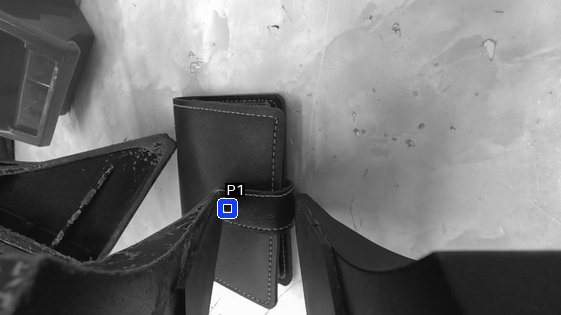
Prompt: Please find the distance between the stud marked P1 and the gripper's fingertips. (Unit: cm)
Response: It measures 1.7 cm.

